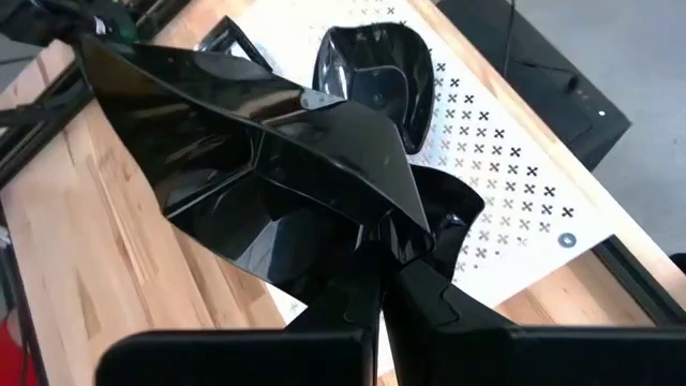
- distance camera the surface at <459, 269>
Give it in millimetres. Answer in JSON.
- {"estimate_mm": 225}
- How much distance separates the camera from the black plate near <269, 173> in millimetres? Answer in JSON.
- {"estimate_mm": 99}
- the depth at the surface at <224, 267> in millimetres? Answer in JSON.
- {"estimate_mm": 451}
